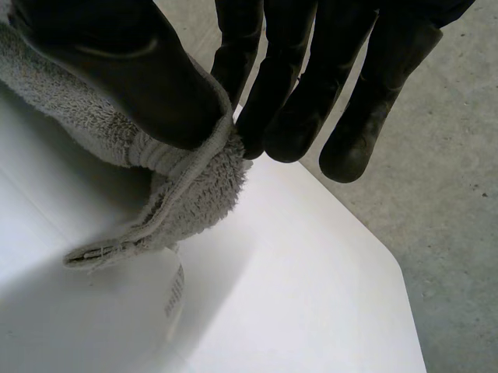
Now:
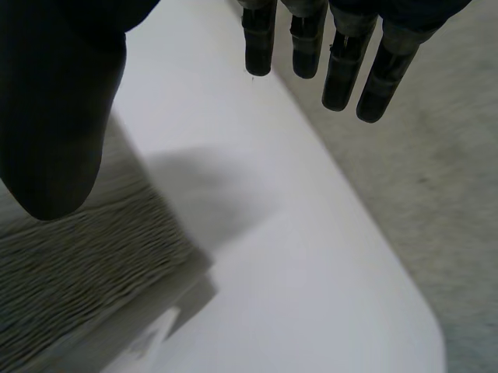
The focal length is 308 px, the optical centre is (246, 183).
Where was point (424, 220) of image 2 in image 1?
[365, 179]
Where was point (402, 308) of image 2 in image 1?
[365, 249]
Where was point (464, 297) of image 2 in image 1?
[407, 230]
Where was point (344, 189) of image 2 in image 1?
[299, 169]
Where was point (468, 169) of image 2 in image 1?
[386, 132]
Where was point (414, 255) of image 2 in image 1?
[364, 208]
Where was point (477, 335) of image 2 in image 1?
[422, 256]
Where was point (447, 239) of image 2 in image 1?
[385, 189]
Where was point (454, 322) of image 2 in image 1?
[405, 252]
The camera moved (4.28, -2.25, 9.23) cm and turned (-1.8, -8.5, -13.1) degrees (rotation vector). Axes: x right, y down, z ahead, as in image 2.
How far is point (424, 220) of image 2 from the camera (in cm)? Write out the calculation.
In image 1: (365, 179)
Lens distortion: small
With the camera's turn undone = (365, 179) rotated by (1.8, 8.5, 13.1) degrees = (419, 203)
Parallax in y = 203 - 220 = -17 px
Pixels from centre = 203 - 183 = 20 px
Depth = (focal length * move down - pixels from centre * move ahead) / parallax = (308 * (-2.25) - 20 * 9.23) / (-17) = (-693 - 184.6) / (-17) = -877.6 / (-17) = 51.6 cm
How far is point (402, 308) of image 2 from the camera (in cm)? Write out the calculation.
In image 1: (365, 249)
Lens distortion: small
With the camera's turn undone = (365, 249) rotated by (1.8, 8.5, 13.1) degrees = (401, 275)
Parallax in y = 275 - 308 = -33 px
Pixels from centre = 275 - 183 = 92 px
Depth = (focal length * move down - pixels from centre * move ahead) / parallax = (308 * (-2.25) - 92 * 9.23) / (-33) = (-693 - 849.16) / (-33) = -1542.16 / (-33) = 46.7 cm
